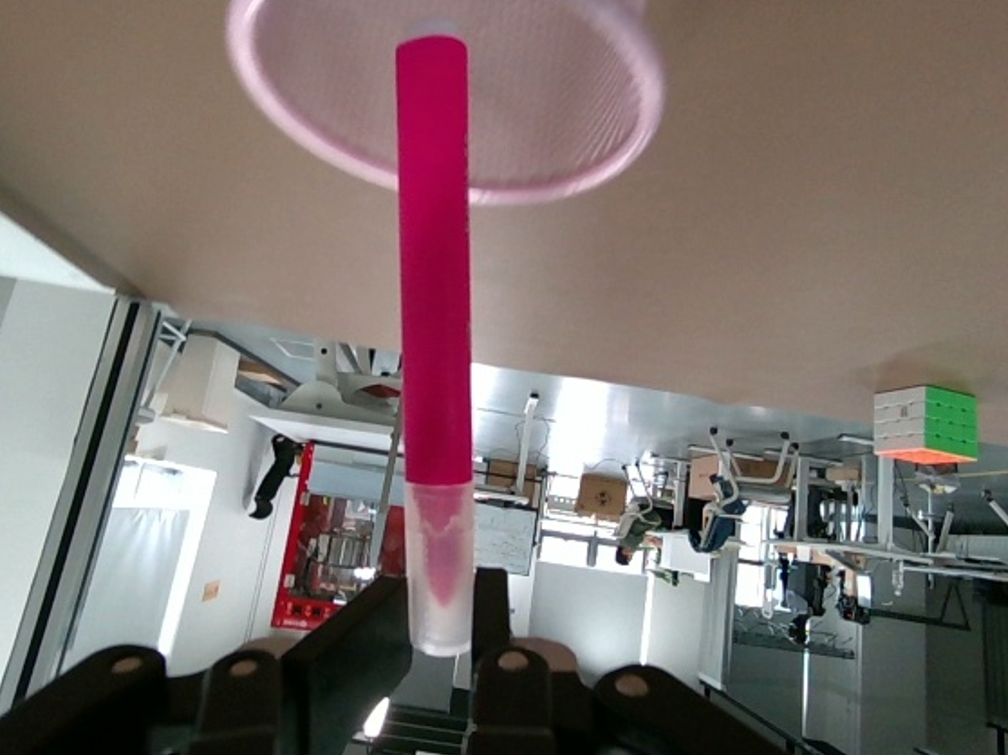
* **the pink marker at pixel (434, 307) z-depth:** 0.135 metres
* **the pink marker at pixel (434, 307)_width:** 0.013 metres
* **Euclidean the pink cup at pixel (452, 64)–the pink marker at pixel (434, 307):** 0.048 metres
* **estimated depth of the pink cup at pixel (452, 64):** 0.136 metres
